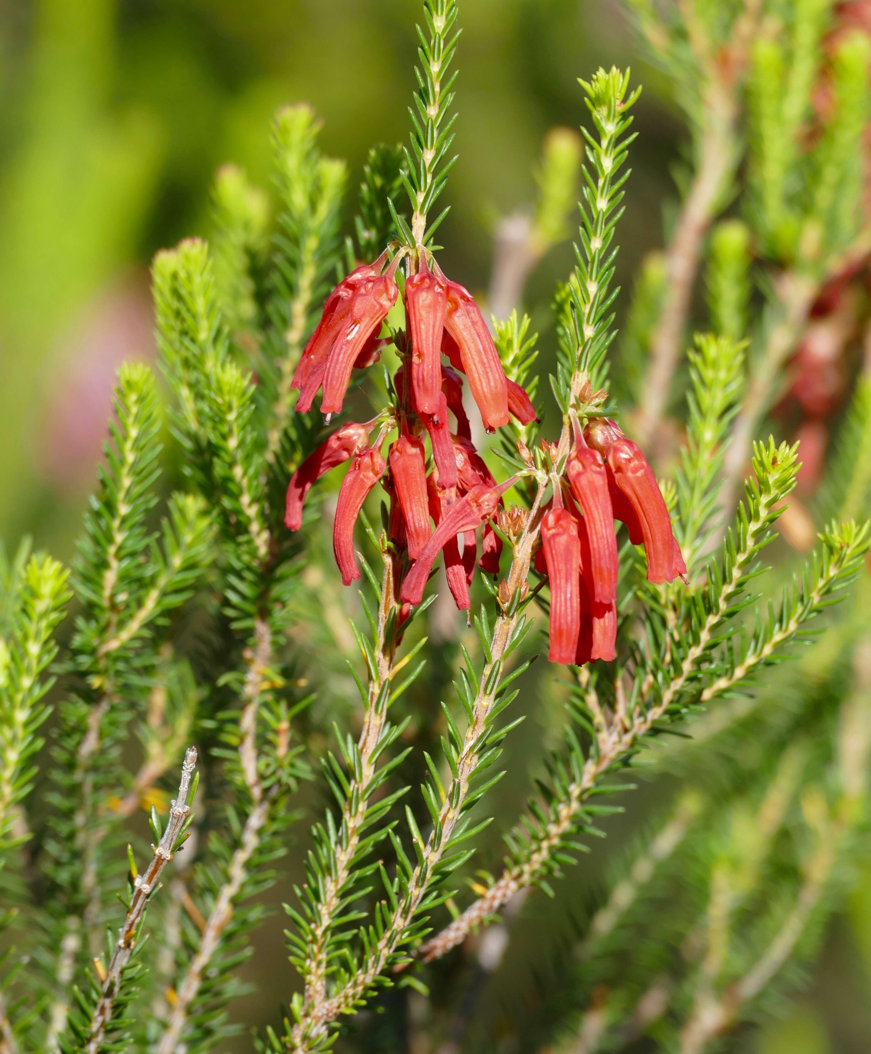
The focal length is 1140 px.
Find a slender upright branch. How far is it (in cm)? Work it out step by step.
Position in the image: (353, 794)
Edge pixels: (312, 1006), (388, 553)
Span in pixels = sqrt((388 - 312)^2 + (1006 - 553)^2) = 459 px
Physical span ≈ 5.6 cm
Depth = focal length * physical span / span in pixels = 1140 * 5.6 / 459 = 13.9 cm
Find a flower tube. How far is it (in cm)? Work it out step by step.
Position in the image: (596, 518)
Edge pixels: (579, 433), (611, 602)
Span in pixels = sqrt((611 - 579)^2 + (602 - 433)^2) = 172 px
Physical span ≈ 1.9 cm
Depth = focal length * physical span / span in pixels = 1140 * 1.9 / 172 = 12.6 cm
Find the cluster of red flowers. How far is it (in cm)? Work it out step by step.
Position in the image: (462, 466)
Edge pixels: (320, 324), (614, 592)
Span in pixels = sqrt((614 - 320)^2 + (592 - 324)^2) = 398 px
Physical span ≈ 4.5 cm
Depth = focal length * physical span / span in pixels = 1140 * 4.5 / 398 = 12.9 cm
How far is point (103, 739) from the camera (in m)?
0.173
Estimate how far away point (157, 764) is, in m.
0.193
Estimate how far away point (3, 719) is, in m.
0.152
